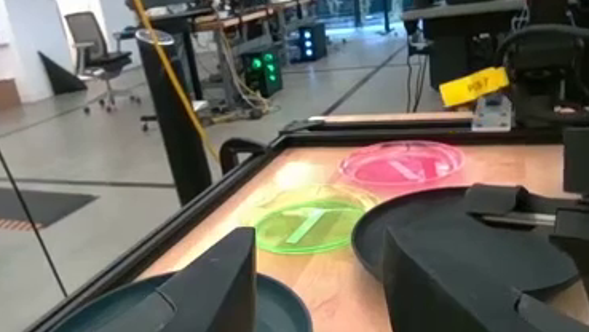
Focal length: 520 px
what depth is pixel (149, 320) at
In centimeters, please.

6.5 centimeters.

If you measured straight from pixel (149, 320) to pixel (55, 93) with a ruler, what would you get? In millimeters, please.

7128 millimeters.

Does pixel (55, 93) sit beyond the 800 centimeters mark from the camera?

No.

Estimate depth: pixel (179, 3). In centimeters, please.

461.6 centimeters.

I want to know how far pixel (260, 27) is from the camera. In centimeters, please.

579.1 centimeters.

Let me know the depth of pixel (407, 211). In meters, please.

0.525 meters.

